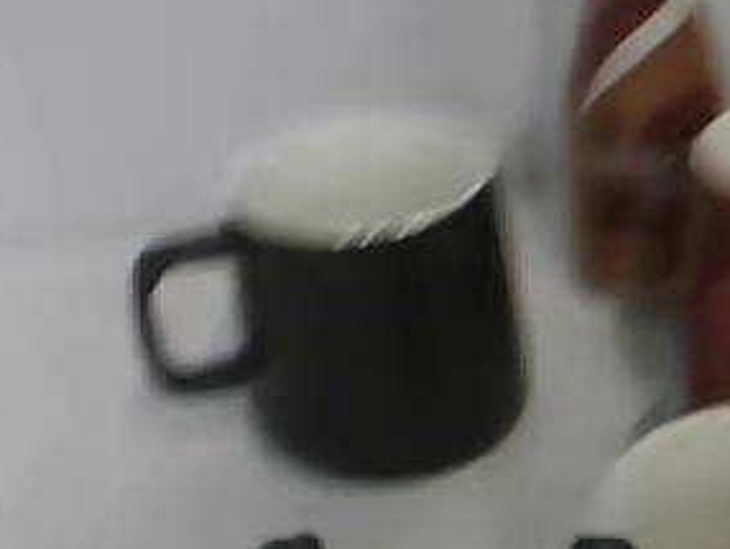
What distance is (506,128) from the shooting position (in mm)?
523

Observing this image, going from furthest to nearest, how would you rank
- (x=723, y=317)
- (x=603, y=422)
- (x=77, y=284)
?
(x=77, y=284)
(x=603, y=422)
(x=723, y=317)

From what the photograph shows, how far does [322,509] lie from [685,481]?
0.139m

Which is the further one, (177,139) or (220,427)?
(177,139)

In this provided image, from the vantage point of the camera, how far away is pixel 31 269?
513 mm

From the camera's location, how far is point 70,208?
52.5cm

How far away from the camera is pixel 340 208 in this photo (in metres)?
0.397

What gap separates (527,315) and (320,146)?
103mm

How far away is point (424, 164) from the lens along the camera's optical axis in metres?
0.390

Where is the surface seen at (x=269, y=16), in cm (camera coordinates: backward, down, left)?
(-49.1, -10.0, 3.7)

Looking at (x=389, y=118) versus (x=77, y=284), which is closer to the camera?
(x=389, y=118)

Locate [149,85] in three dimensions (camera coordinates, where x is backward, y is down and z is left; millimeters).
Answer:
(-501, -75, 85)

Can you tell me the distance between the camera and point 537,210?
1.695 ft

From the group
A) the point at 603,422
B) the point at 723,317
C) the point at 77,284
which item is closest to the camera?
the point at 723,317

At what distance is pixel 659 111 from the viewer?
1.335 ft

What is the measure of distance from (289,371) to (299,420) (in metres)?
0.016

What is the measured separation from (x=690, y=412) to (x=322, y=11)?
23.4 cm

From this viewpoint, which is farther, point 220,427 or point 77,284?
point 77,284

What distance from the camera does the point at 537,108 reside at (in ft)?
1.703

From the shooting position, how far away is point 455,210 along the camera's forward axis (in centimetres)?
34.2

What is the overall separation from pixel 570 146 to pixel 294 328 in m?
0.136

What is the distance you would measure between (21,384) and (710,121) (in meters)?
0.251

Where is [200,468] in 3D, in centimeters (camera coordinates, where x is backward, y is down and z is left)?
(-38.6, 5.9, 5.0)
